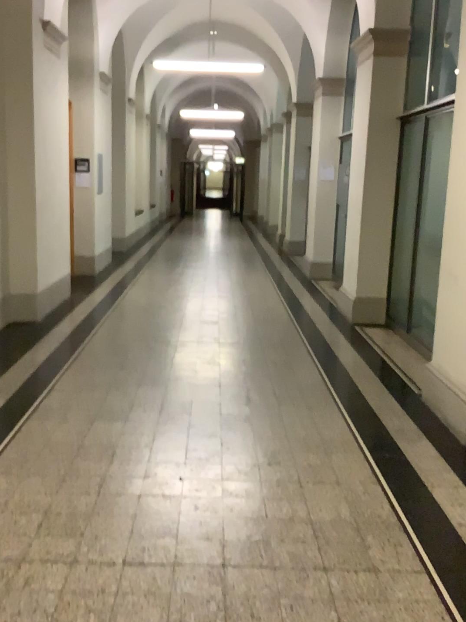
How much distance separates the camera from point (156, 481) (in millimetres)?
3543

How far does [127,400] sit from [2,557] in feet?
6.72

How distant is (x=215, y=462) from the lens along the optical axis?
150 inches

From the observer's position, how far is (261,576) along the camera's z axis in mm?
2761

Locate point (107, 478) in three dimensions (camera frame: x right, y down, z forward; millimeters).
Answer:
(-636, 848, 3556)

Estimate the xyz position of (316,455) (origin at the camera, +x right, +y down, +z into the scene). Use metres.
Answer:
(0.47, 0.81, 3.98)

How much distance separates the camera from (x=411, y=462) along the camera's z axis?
3943 mm

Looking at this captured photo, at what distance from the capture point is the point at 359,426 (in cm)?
453

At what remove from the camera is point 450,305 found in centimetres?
449

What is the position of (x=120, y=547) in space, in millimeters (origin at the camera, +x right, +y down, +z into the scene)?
(-468, 981, 2926)

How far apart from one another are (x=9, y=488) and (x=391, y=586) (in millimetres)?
1824

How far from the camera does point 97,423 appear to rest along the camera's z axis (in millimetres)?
4347

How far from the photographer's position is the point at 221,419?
14.8 ft

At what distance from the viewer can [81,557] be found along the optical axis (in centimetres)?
284
